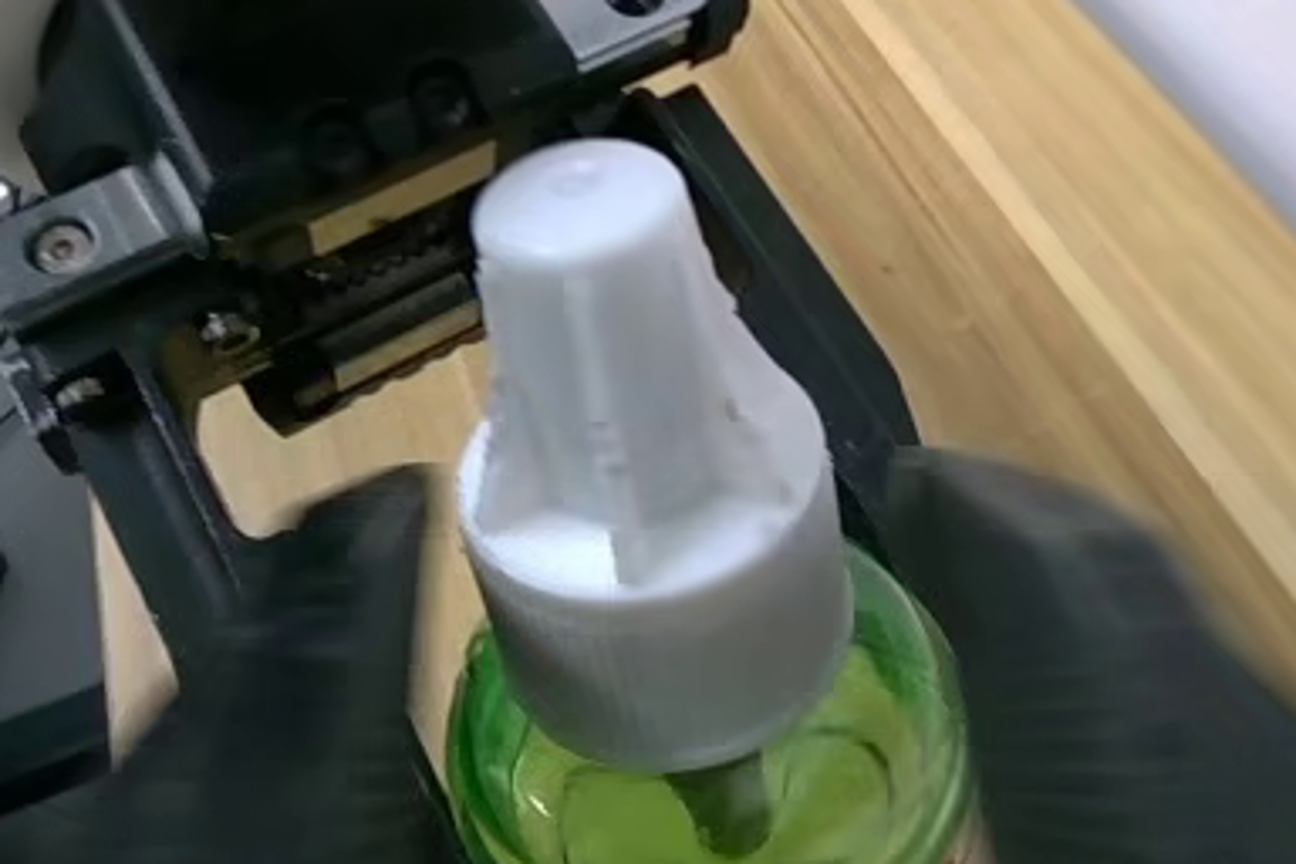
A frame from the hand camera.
viewer distance to the green liquid bottle @ (710,774) - 9.4 cm
width of the white ribbed cap @ (649,521) in scene - 2.4 cm
the white ribbed cap @ (649,521) long side - 4.3 cm
